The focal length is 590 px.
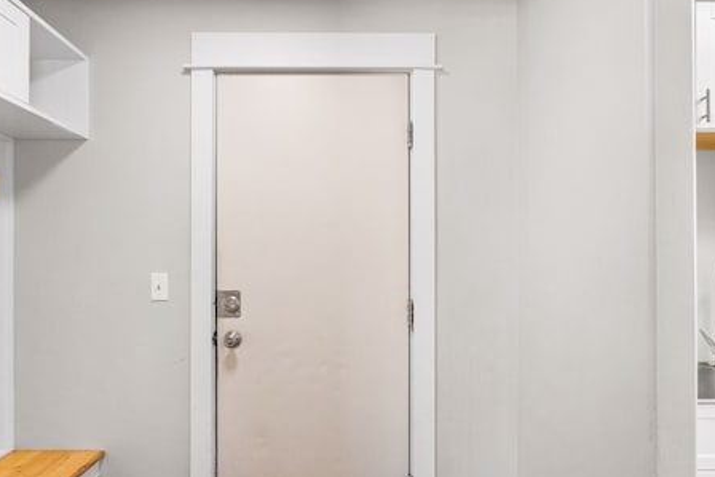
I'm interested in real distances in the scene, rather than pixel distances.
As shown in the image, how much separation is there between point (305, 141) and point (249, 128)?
0.77 ft

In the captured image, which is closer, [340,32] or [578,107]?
[578,107]

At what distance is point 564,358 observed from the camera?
1.96 metres

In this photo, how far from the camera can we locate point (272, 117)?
7.97 ft

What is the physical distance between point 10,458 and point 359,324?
147 centimetres

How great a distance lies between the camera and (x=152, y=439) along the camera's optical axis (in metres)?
2.34

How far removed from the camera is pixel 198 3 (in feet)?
7.96

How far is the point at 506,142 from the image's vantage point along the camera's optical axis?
2.46 meters

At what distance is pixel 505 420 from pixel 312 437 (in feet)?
2.62

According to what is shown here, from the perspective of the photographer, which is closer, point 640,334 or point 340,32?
point 640,334

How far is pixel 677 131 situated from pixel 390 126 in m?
1.19

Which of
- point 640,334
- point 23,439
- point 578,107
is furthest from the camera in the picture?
point 23,439

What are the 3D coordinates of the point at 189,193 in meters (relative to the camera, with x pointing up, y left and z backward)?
(0.18, 0.69, -2.39)

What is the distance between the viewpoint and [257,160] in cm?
242

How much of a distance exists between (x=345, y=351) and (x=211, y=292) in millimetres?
598

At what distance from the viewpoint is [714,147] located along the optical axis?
2.43 m

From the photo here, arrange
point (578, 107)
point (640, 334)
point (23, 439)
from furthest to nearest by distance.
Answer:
point (23, 439) → point (578, 107) → point (640, 334)

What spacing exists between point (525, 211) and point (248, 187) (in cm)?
113

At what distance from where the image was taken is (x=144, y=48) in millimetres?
2406

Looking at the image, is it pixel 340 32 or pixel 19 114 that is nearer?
pixel 19 114

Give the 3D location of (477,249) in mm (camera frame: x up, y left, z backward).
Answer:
(-48, -495, -2442)

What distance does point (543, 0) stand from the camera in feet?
7.21

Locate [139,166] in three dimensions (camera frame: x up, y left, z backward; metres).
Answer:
(0.29, 0.89, -2.39)
